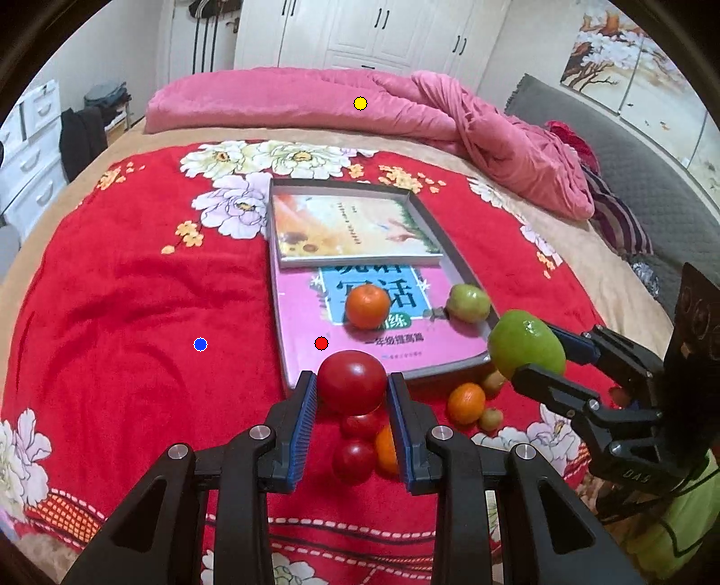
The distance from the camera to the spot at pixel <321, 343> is 240 mm.
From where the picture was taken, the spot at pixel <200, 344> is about 214 mm away.
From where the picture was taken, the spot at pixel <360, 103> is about 611 mm away.
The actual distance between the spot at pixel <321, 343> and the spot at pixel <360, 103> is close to 698 mm.
